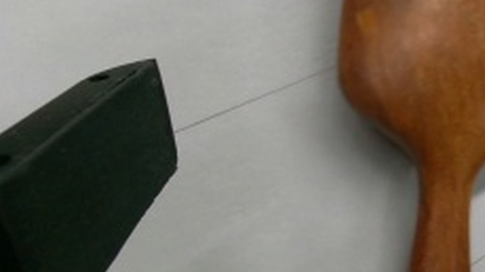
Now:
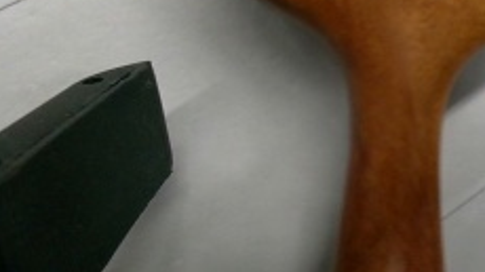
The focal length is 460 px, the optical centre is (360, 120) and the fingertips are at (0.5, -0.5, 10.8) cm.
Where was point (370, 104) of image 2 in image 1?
[432, 183]
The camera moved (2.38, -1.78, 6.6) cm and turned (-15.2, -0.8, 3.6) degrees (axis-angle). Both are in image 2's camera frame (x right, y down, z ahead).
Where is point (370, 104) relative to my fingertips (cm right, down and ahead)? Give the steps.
Match in image 1: (432, 183)
Lens distortion: small
With the camera's turn undone = (432, 183) rotated by (15.2, 0.8, -3.6) degrees = (439, 55)
Parallax in x = 439 - 370 = 69 px
Pixels from centre = 439 - 360 = 79 px
Depth = (focal length × move right - pixels from centre × move ahead) / parallax = (460 × 2.38 - 79 × 6.6) / 69 = (1094.8 - 521.4) / 69 = 573.4 / 69 = 8.3 cm
Right of the camera = (x - centre x) × depth / focal length = (370 - 360) × 8.3 / 460 = 0.2 cm
Down from the camera = (y - centre y) × depth / focal length = (104 - 120) × 8.3 / 460 = -0.3 cm
From the fingertips = (right, down, depth) - fingertips = (0.2, -0.3, 8.3) - (0.5, -0.5, 10.8) = (-0.3, 0.2, -2.5) cm
Would closing now pinch that exact spot? yes
